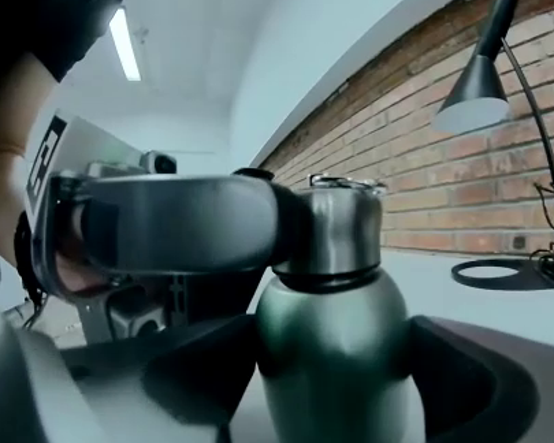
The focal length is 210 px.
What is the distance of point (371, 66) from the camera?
0.607 metres

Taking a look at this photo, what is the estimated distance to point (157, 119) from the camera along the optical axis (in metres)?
3.329

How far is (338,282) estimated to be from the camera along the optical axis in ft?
0.278

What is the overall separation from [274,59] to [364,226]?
162.2 centimetres

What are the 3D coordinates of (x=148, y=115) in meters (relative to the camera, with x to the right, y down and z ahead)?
(-2.323, -1.782, 3.283)

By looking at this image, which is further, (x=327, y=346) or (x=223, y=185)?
(x=327, y=346)

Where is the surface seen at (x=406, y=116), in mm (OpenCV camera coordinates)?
(379, -323, 500)

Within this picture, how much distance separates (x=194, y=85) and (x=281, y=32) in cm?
278.2

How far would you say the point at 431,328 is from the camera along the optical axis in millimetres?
74

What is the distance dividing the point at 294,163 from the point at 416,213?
0.942 meters

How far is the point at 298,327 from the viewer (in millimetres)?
85

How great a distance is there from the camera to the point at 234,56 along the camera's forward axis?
2.555m

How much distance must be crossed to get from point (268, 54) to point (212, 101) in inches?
107.61

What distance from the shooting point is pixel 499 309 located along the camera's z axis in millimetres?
144

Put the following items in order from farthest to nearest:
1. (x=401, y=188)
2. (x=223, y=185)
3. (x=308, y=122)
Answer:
(x=308, y=122) > (x=401, y=188) > (x=223, y=185)

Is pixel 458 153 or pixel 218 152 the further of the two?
pixel 218 152

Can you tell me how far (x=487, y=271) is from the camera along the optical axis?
0.249 metres

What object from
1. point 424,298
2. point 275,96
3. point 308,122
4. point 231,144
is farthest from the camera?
point 231,144

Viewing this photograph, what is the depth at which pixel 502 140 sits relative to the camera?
0.843ft

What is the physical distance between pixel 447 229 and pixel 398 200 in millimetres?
186

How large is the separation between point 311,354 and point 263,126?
1.616 meters

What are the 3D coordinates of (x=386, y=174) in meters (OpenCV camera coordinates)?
(0.356, -0.158, 0.608)

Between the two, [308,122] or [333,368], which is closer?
[333,368]
